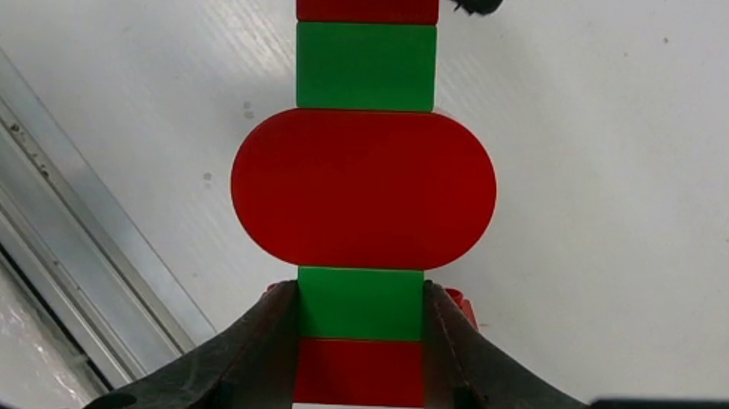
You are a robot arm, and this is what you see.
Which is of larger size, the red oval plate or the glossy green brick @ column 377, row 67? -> red oval plate
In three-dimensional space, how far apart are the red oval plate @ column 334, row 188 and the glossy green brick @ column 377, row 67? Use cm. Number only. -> 2.9
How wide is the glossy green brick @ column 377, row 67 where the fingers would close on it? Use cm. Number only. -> 1.8
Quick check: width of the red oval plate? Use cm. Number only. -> 3.7
